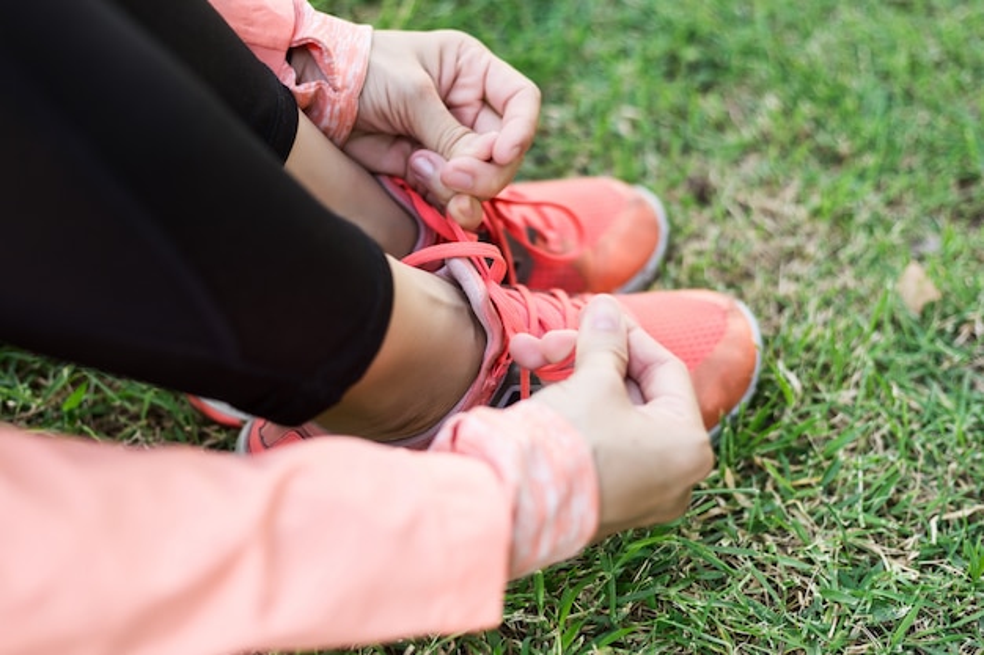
Q1. Pixel (x=973, y=226) nearer to the lens than the orange running shoe seen at (x=536, y=311)?
A1. no

Q2. Pixel (x=871, y=324) is how far from the camera? No need to be exact.
A2. about 78 centimetres

Q3. i need the depth for pixel (x=22, y=132)
No need to be exact.
A3. about 52 centimetres

Q4. Estimate the distance from the camera to pixel (x=623, y=71). No need to be exact.
A4. about 93 centimetres

Q5. Pixel (x=623, y=71) is how far from the orange running shoe seen at (x=536, y=311)? No need to be exact.
A5. about 27 centimetres

